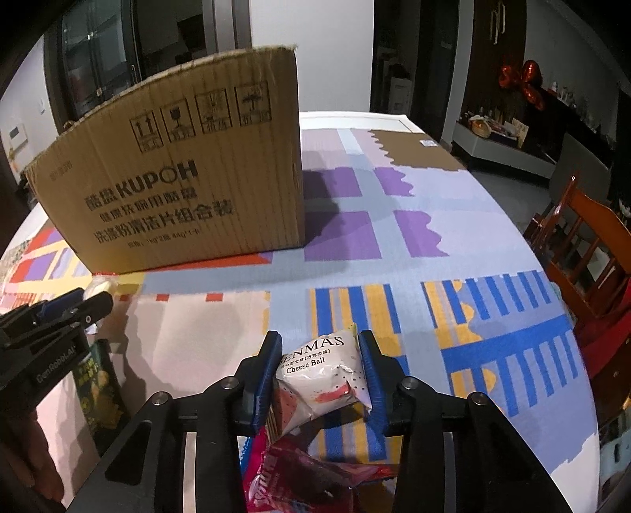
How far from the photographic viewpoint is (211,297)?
0.172 metres

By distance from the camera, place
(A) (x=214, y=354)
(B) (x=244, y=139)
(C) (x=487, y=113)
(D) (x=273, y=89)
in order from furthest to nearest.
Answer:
(C) (x=487, y=113) → (A) (x=214, y=354) → (B) (x=244, y=139) → (D) (x=273, y=89)

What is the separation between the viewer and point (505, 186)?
1.714m

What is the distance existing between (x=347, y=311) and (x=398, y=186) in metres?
0.176

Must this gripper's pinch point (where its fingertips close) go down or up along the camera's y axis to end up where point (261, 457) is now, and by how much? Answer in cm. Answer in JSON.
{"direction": "down", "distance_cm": 5.5}

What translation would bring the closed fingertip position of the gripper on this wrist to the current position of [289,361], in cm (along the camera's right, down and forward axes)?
(-1.4, 0.3, -2.9)

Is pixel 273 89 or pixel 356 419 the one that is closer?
pixel 273 89

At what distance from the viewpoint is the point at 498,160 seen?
160.4 cm

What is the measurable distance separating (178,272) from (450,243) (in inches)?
9.73

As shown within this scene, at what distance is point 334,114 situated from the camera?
1.525ft

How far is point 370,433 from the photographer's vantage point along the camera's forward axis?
113mm

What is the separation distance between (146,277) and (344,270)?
0.179 metres

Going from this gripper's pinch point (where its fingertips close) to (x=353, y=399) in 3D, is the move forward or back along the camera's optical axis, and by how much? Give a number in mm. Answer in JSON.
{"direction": "back", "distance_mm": 35}

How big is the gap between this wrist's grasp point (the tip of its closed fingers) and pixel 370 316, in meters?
0.047

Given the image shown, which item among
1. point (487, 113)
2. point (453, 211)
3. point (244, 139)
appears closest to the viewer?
point (244, 139)

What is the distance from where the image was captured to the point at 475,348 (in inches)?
5.52

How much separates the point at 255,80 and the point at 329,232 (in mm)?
142

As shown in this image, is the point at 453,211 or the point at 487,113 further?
the point at 487,113

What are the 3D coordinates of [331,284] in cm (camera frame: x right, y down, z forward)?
(0.9, 0.9, 17.8)

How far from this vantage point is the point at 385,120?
0.450 m

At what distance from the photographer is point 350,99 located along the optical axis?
3.446 ft

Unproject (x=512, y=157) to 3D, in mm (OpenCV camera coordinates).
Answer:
(1814, -1074, 1550)

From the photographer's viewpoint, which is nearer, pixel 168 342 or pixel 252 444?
pixel 252 444

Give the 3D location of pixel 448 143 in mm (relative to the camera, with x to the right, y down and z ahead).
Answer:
(1343, -1339, 2018)

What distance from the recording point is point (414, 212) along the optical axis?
0.758 ft

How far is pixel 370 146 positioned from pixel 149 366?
1.277 feet

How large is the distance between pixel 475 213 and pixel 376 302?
0.177 metres
